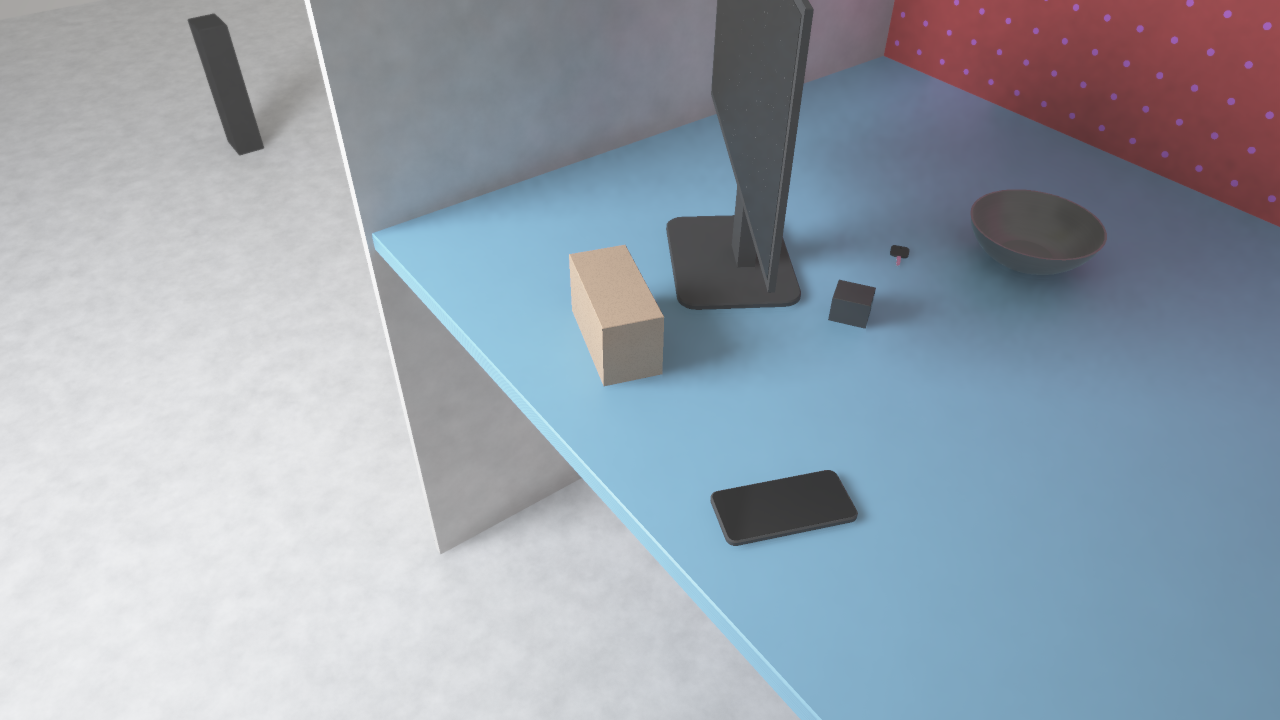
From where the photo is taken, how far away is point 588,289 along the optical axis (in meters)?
1.063

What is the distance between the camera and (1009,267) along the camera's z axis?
48.58 inches

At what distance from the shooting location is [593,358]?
109.7 centimetres

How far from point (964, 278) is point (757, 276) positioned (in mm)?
295

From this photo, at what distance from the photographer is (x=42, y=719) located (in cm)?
156.3

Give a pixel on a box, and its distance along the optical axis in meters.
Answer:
[616,315], 1.026 meters

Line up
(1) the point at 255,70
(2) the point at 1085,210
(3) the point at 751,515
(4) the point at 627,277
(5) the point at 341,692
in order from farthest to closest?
(1) the point at 255,70
(5) the point at 341,692
(2) the point at 1085,210
(4) the point at 627,277
(3) the point at 751,515

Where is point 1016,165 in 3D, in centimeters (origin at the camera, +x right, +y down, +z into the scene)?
(63.5, -32.8, 148.4)

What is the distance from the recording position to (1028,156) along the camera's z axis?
1.508 meters

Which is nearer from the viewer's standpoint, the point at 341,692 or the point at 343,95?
the point at 343,95

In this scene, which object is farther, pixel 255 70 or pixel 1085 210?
pixel 255 70

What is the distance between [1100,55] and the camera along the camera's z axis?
1465 mm

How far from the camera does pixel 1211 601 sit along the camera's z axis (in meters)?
0.850

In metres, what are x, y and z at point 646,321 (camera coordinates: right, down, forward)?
(0.008, -0.045, 1.021)

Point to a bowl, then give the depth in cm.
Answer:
[1036,231], 131.2 cm

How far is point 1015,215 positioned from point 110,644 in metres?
1.779

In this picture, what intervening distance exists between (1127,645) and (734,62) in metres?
0.799

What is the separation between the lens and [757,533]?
89.6 centimetres

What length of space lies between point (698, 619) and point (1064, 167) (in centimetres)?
105.4
